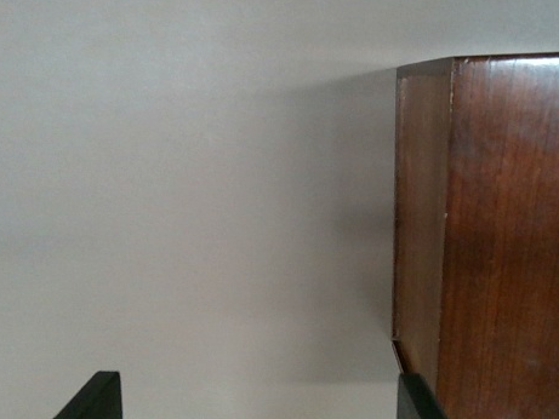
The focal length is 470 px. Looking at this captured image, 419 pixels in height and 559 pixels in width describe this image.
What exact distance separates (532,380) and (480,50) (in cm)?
34.9

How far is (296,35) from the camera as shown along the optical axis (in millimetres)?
528

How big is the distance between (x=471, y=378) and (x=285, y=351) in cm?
29.1

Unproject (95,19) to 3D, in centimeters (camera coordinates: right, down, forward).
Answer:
(-20.8, -21.4, 53.6)

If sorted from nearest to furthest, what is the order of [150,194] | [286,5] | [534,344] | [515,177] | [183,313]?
1. [515,177]
2. [534,344]
3. [286,5]
4. [150,194]
5. [183,313]

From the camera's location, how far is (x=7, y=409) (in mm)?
675

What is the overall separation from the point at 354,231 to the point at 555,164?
27.2 cm

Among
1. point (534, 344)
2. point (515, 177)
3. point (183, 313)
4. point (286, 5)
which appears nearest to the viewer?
point (515, 177)

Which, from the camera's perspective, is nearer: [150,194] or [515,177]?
[515,177]

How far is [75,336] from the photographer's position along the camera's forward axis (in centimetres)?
63.9

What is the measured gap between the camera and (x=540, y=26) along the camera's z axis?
50.9 centimetres

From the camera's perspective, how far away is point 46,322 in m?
0.636

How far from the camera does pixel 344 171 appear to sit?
56.2cm

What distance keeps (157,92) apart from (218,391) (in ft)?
1.331

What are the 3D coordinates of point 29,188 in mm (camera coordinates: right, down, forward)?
(-312, -26, 590)

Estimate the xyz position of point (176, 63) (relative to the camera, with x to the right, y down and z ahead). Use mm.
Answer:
(-118, -167, 543)

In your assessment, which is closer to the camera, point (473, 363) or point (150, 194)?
point (473, 363)

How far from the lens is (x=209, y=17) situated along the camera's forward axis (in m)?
0.528

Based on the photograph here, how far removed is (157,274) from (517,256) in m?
0.428

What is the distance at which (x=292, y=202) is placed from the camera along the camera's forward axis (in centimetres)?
57.5

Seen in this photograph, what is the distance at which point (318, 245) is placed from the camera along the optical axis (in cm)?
58.7

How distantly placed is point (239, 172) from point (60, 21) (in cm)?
26.4

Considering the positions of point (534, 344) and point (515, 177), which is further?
point (534, 344)
